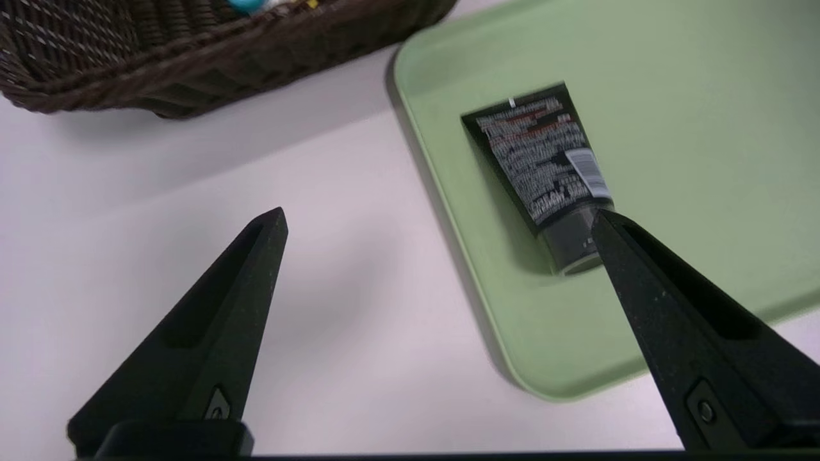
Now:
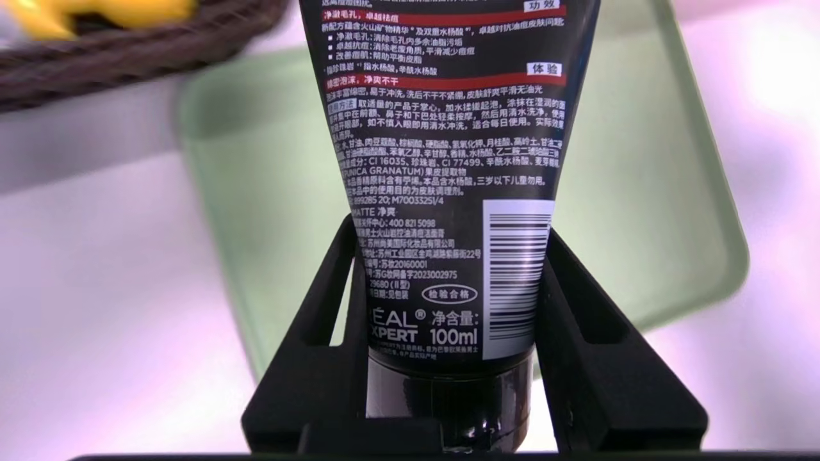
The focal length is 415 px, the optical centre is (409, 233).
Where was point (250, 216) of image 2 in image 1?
[460, 158]
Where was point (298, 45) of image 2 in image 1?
[489, 6]
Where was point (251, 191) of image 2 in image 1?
[459, 135]
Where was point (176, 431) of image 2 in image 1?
[405, 363]
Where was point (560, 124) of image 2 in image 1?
moved
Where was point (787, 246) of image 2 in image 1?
out of view
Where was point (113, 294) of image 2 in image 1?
[345, 234]
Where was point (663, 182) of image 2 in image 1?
out of view
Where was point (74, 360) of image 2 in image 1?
[316, 293]
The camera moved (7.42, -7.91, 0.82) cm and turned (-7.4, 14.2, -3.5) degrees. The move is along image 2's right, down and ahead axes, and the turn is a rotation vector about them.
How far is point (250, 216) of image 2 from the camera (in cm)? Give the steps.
In image 1: (460, 158)
Lens distortion: small
Corrected for the turn = (460, 158) rotated by (7.4, -14.2, 3.5) degrees = (363, 101)
Parallax in y = 101 - 216 = -115 px
Pixels from centre = 101 - 233 = -132 px
Depth = (focal length * move down - pixels from centre * move ahead) / parallax = (415 * (-7.91) - (-132) * 0.82) / (-115) = (-3282.65 - (-108.24)) / (-115) = -3174.41 / (-115) = 27.6 cm
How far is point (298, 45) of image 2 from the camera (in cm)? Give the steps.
In image 1: (489, 6)
Lens distortion: small
Corrected for the turn = (489, 6) rotated by (7.4, -14.2, 3.5) degrees = (404, -61)
Parallax in x = 404 - 298 = 106 px
Pixels from centre = 404 - 409 = -5 px
Depth = (focal length * move right - pixels from centre * move ahead) / parallax = (415 * 7.42 - (-5) * 0.82) / 106 = (3079.3 - (-4.1)) / 106 = 3083.4 / 106 = 29.1 cm
